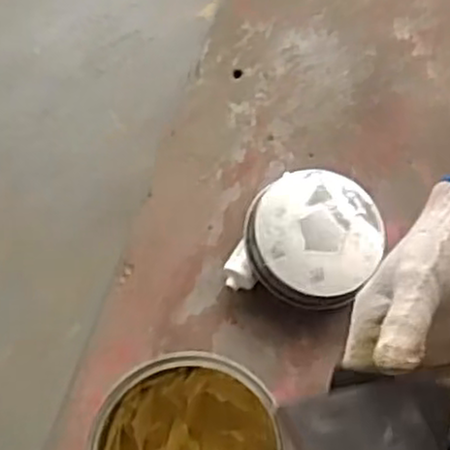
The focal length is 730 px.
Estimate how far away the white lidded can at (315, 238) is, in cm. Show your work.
Edges: (229, 255), (385, 254)
Physical size ~ 15.8 cm
Size in pixels = sqrt((385 - 229)**2 + (255 - 254)**2) = 156 px
Distance = focal length * physical size / size in pixels = 730 * 15.8 / 156 = 73.9 cm
